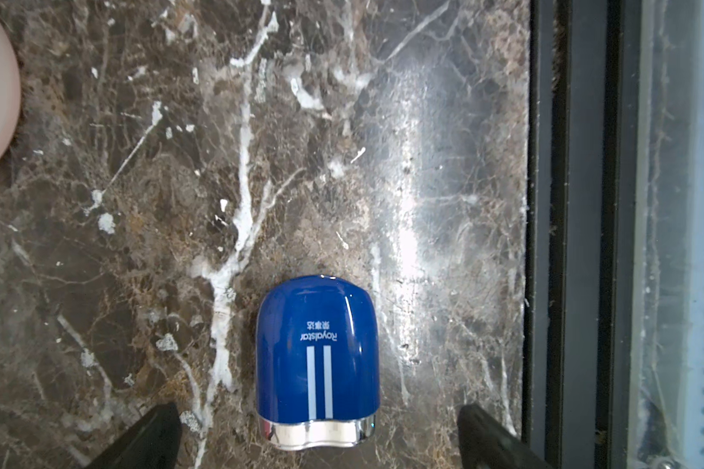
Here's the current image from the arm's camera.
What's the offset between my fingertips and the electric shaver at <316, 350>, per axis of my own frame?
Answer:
left 0.1cm; up 0.2cm; forward 2.7cm
